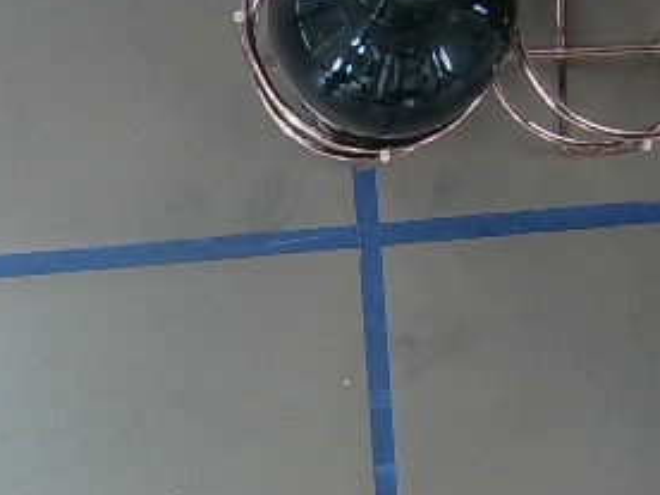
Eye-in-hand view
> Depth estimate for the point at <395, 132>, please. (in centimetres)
about 32.2 centimetres
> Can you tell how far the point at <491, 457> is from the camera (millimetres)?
about 485 millimetres
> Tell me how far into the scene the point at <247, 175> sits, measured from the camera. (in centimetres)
about 47.8 centimetres
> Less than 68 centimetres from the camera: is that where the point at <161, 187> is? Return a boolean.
true
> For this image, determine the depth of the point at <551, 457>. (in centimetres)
about 48.5 centimetres
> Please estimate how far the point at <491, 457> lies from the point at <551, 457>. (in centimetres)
about 2.6 centimetres
